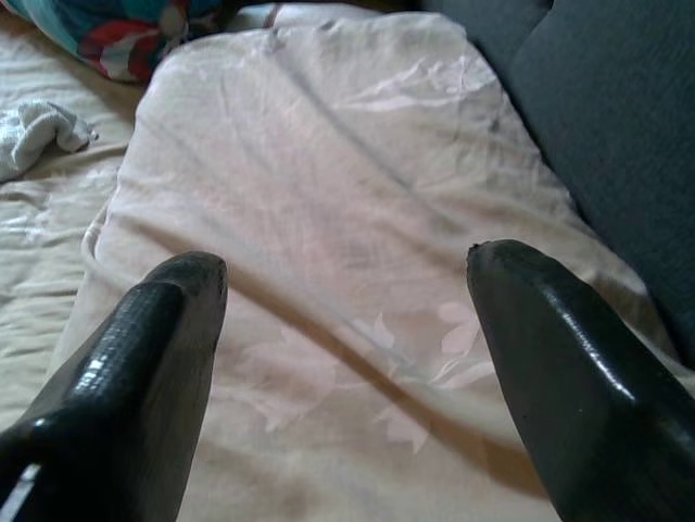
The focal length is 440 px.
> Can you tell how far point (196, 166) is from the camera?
Approx. 34.8 cm.
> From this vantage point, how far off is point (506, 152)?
Approx. 31.7 cm.
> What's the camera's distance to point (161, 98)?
Approx. 43.2 cm.
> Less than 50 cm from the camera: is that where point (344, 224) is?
Yes.
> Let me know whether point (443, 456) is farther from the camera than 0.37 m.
No.
